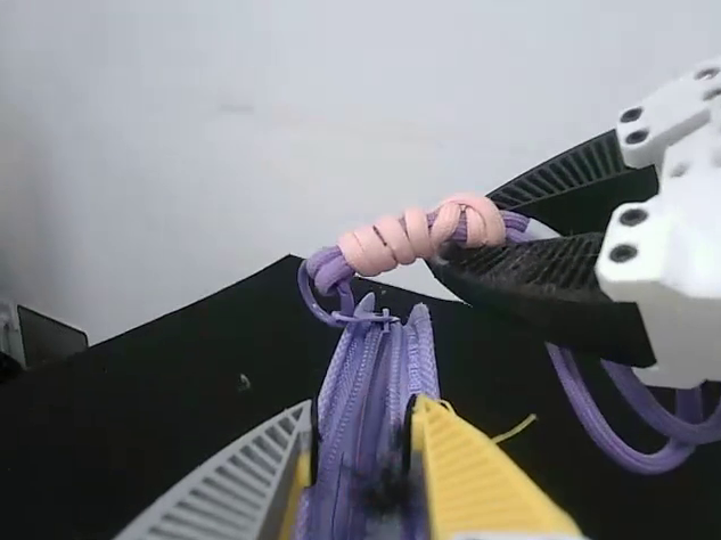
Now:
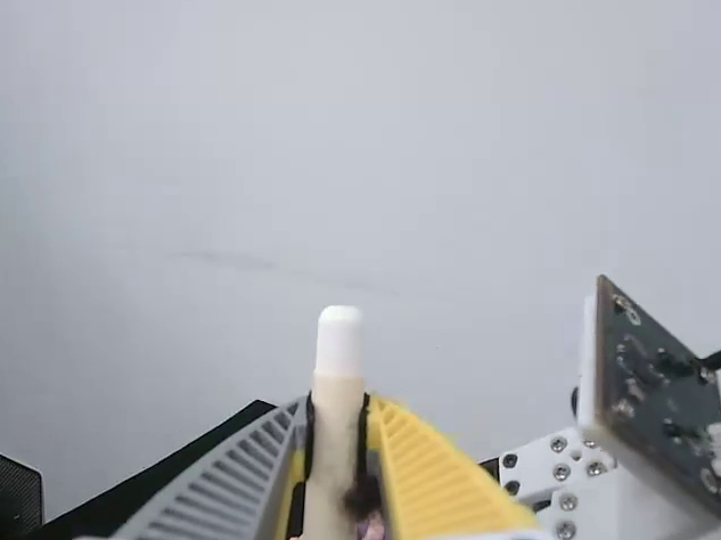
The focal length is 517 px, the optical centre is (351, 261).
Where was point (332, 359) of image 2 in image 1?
moved
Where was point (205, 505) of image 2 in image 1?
on the gripper
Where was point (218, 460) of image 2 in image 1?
on the gripper
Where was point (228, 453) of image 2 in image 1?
on the gripper
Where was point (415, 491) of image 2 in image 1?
on the gripper
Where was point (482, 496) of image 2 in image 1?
on the gripper
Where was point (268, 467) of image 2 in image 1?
on the gripper
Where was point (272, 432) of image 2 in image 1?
on the gripper
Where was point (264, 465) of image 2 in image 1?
on the gripper
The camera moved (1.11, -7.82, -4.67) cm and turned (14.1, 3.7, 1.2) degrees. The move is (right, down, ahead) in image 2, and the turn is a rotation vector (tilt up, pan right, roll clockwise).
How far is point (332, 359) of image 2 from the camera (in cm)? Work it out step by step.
In image 1: it moved, so can't triangulate
Depth ≈ 12.2 cm
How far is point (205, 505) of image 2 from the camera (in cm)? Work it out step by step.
In image 1: it moves with the camera, so can't triangulate
Depth ≈ 8.0 cm
